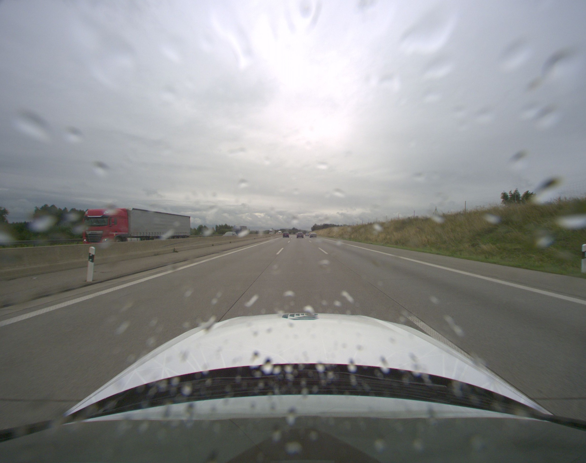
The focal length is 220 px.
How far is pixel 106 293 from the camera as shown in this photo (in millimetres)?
5623

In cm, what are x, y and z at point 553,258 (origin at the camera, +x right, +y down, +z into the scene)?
(1188, 128, 1017)

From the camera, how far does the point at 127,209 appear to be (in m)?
25.2

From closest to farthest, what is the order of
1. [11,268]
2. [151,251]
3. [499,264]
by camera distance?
[11,268]
[499,264]
[151,251]

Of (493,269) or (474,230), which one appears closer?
(493,269)

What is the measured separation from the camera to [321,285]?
6070mm

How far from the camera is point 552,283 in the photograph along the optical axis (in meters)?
6.07

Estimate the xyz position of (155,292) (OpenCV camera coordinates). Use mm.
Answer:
(-3674, 1591, 5686)

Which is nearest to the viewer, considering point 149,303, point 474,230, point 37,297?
point 149,303

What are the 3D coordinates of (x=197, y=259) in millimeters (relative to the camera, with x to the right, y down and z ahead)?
(-5858, 1687, 12879)

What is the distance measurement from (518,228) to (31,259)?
2487 centimetres

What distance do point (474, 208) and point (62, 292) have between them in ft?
90.7

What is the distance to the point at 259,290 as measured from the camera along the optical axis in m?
5.74

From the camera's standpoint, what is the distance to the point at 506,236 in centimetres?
1469

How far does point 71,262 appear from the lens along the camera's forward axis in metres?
8.32

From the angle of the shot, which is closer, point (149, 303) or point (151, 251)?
point (149, 303)

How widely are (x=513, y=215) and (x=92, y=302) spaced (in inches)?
925

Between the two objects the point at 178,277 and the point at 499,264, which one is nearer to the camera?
the point at 178,277

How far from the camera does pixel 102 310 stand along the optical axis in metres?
4.42

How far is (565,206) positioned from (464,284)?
13.9 metres

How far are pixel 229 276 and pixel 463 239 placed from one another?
19.3 metres

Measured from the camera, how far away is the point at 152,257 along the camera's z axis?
1222 cm

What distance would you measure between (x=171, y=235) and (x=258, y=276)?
97.4 ft
